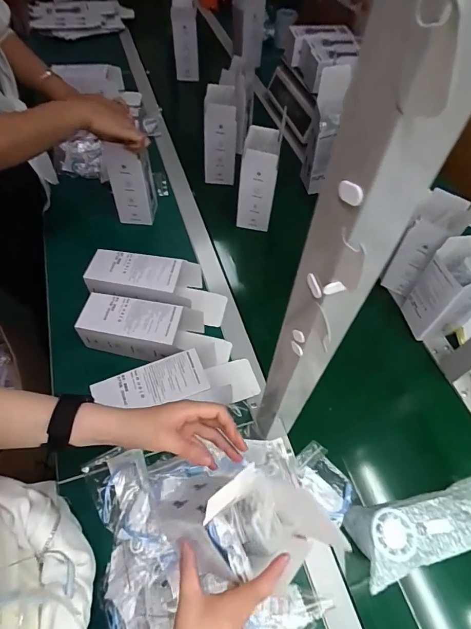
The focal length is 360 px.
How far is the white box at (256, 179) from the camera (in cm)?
76.1
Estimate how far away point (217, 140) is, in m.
0.808
